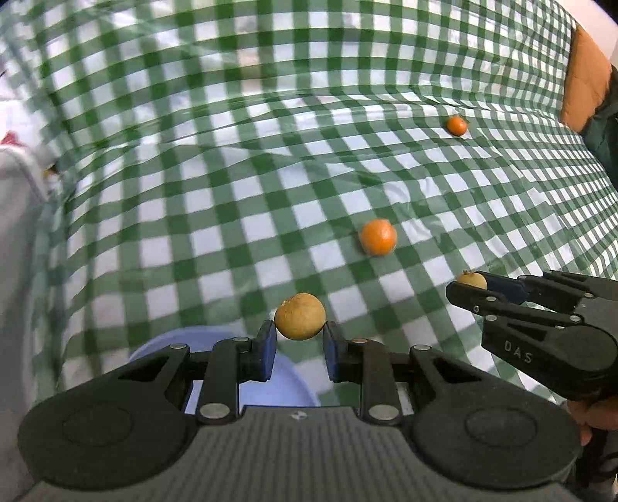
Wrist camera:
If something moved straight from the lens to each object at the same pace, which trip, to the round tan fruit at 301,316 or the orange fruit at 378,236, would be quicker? the round tan fruit
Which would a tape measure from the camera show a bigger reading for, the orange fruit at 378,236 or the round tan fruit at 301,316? the orange fruit
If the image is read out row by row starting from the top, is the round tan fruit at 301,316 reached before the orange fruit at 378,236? no
